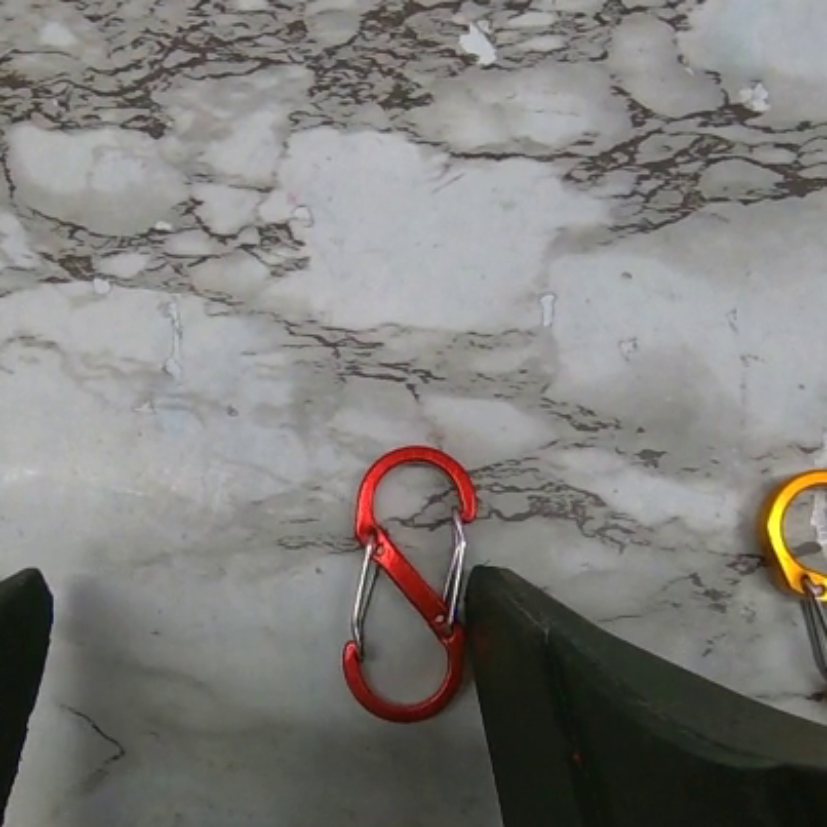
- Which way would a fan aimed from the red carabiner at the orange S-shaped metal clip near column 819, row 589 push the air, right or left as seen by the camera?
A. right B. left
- A.
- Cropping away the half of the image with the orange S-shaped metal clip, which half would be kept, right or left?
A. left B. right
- A.
